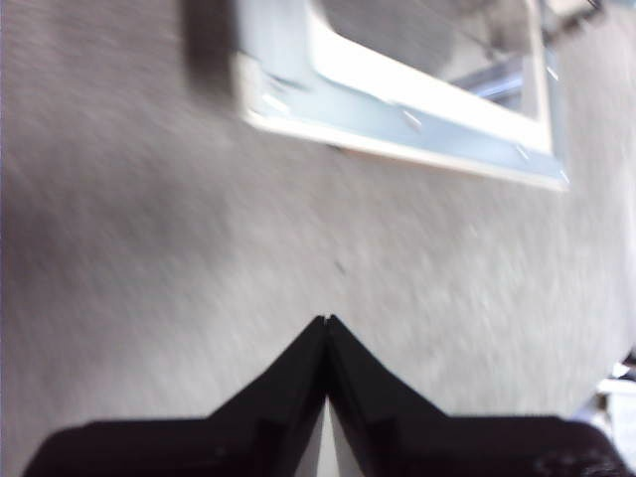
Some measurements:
- For this photo, is the spot at <333, 63> or the point at <397, 110> closer to the camera?
- The spot at <333, 63>.
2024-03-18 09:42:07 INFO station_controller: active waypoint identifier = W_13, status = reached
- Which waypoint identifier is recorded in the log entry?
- The recorded waypoint identifier is W_13.
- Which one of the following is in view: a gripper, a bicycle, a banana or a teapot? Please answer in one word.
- Gripper
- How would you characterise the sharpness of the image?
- Noticeably blurry
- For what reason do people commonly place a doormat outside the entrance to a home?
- People commonly place a doormat there so that visitors can wipe dirt and moisture from their shoes before entering.
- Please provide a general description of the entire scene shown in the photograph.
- The photograph looks across a mottled grey surface, with a dark, pointed gripper in the foreground at the bottom. A pale blue and white frame-like object with a see-through or open middle extends across the upper part of the view. A few indistinct objects appear along the right edge.
